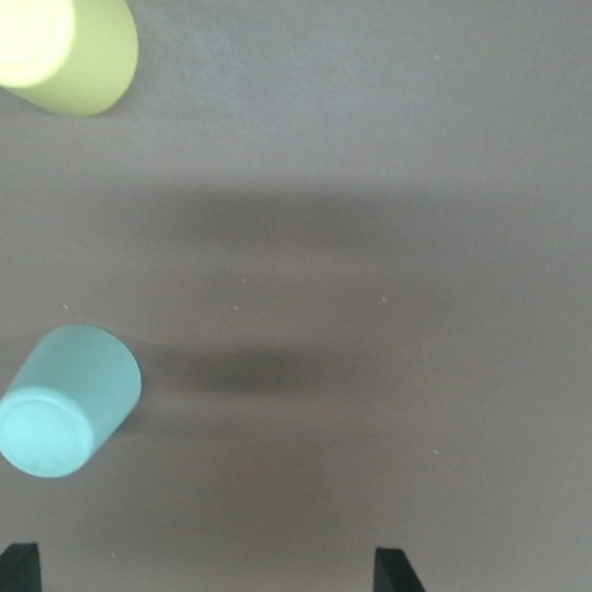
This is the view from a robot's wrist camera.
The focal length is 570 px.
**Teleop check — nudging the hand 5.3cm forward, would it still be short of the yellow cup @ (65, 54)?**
yes

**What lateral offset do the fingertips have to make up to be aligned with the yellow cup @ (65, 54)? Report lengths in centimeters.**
6.8 left

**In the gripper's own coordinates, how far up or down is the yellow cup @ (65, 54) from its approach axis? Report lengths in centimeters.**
17.8 up

